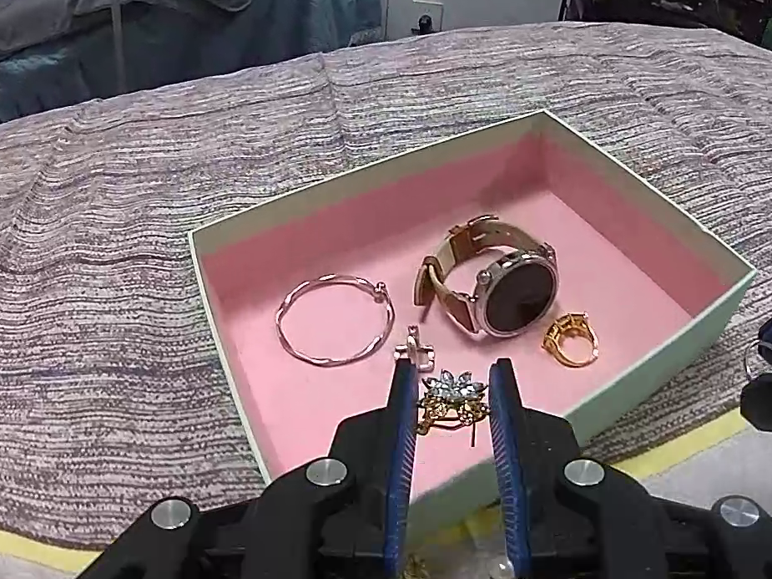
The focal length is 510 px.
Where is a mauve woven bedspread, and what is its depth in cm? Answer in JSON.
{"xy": [50, 257], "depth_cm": 23.4}
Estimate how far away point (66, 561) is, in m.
0.123
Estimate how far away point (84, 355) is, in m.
0.193
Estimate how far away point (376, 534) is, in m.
0.069
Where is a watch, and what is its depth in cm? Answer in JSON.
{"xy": [518, 287], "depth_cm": 21.2}
